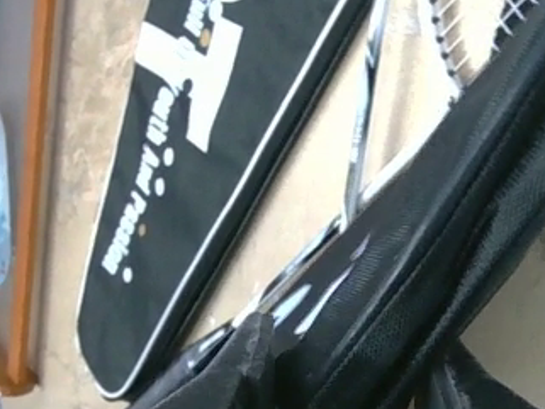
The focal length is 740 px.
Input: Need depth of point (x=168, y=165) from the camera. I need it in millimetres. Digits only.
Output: 520
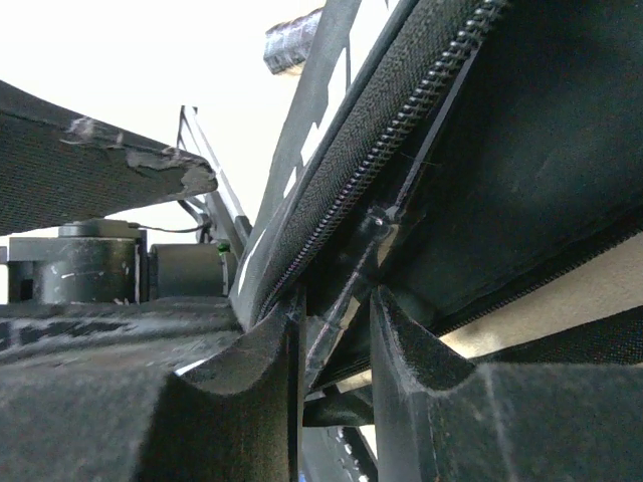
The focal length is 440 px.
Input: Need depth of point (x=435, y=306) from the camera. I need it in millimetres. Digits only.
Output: 156
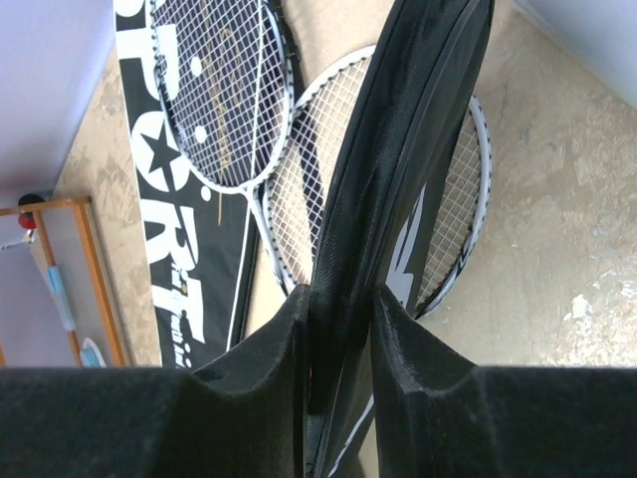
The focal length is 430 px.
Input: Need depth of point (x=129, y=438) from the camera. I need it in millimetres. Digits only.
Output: 31
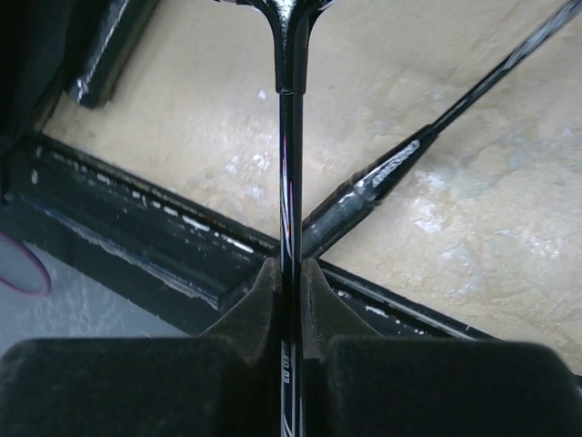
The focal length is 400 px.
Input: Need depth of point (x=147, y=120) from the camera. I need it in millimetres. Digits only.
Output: 306
